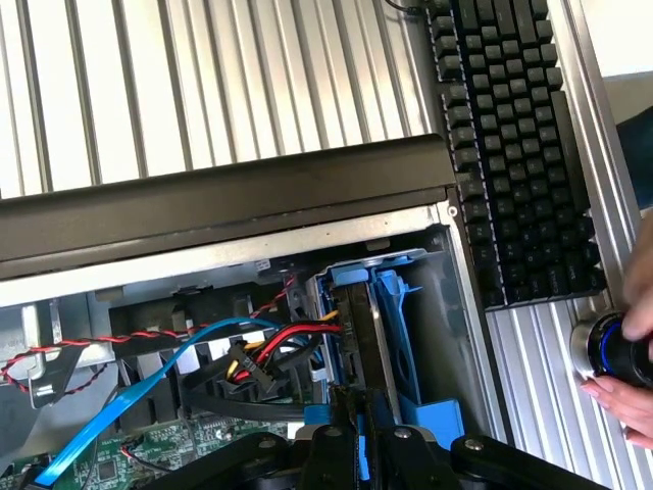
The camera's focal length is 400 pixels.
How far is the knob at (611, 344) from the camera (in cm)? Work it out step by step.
Actual size ≈ 6.0 cm
Opposite edges: (611, 310), (611, 376)
Apparent size = 376 - 310 = 66 px
Distance from the camera = focal length × actual size / apparent size = 400 × 6.0 / 66 = 36.4 cm
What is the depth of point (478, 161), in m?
0.352
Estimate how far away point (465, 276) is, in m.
0.190
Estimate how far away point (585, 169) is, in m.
0.398
